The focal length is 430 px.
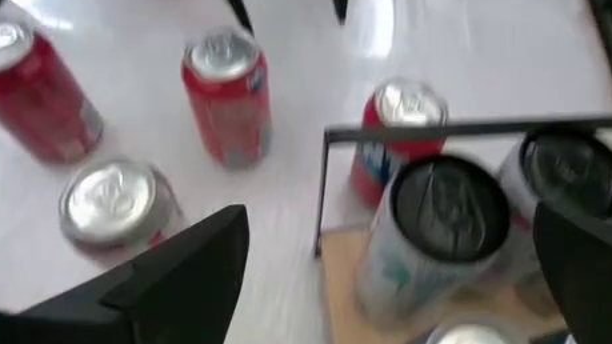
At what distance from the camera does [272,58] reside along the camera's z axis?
488 millimetres

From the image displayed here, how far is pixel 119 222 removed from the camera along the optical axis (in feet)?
0.850

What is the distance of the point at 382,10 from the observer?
1.749ft

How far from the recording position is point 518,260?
8.86 inches

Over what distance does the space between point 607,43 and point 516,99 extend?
6.67 inches

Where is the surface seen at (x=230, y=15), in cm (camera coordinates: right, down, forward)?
(-8.9, -18.6, 51.7)

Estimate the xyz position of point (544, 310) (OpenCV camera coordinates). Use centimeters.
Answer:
(17.1, 9.9, 29.8)

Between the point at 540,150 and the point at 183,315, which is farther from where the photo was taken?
the point at 540,150

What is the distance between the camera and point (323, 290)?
36.5 centimetres

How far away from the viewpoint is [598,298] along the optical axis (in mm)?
80

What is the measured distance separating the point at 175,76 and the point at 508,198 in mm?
376

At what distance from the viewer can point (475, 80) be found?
1.580 feet

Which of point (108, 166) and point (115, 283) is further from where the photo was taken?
point (108, 166)

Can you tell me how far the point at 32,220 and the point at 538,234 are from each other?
408 mm

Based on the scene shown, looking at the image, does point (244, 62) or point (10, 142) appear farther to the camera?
point (10, 142)

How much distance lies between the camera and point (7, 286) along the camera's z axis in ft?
1.194

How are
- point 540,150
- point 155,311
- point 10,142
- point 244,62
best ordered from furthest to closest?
point 10,142
point 244,62
point 540,150
point 155,311

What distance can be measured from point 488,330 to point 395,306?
0.220 feet

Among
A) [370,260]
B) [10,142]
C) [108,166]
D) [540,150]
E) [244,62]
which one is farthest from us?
[10,142]

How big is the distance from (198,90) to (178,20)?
9.10 inches

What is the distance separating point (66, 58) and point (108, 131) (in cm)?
11.2

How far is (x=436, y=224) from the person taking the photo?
0.592 ft

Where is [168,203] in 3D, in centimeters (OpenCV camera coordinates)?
(-8.3, 1.9, 27.6)
